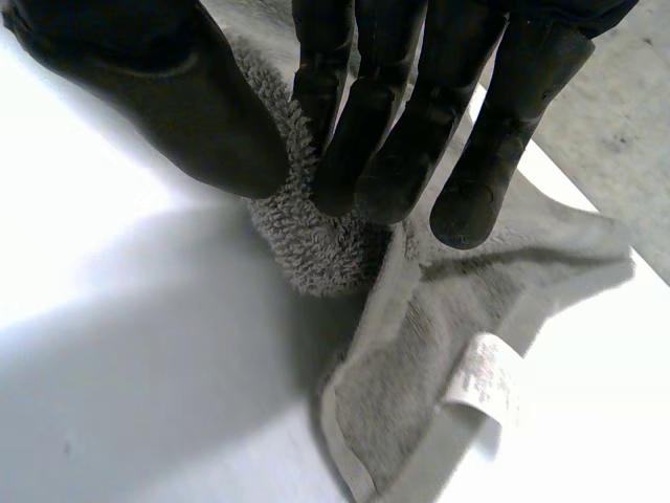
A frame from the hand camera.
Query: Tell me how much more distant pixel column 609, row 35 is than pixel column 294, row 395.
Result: Roughly 0.304 meters
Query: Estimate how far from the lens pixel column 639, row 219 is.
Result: Roughly 0.540 meters
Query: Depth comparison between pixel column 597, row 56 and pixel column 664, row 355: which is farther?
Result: Pixel column 597, row 56
